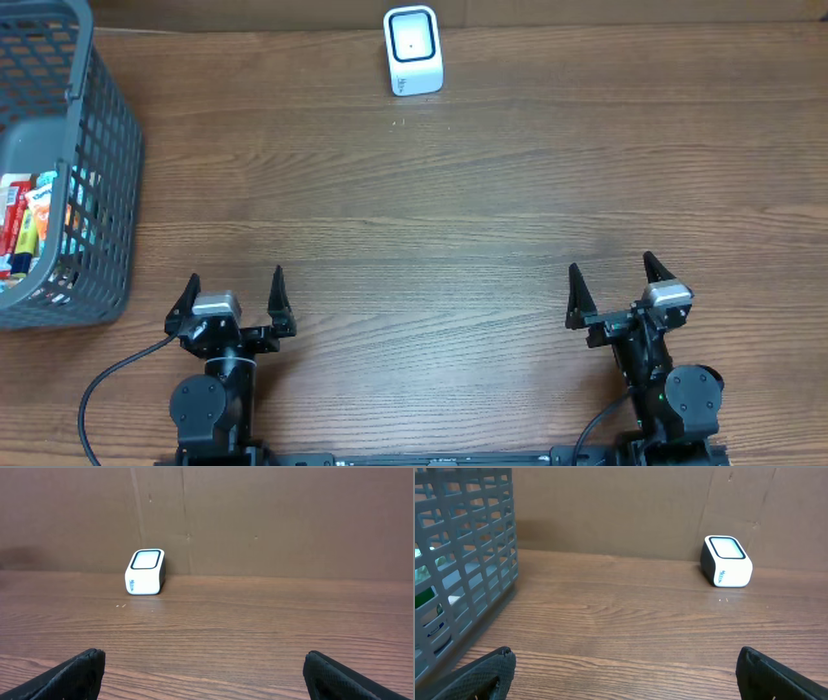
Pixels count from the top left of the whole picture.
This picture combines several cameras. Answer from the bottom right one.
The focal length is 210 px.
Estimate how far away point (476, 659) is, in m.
0.287
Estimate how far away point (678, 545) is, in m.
0.605
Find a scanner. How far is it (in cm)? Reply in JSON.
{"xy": [727, 562], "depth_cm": 47.0}
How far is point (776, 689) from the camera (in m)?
0.067
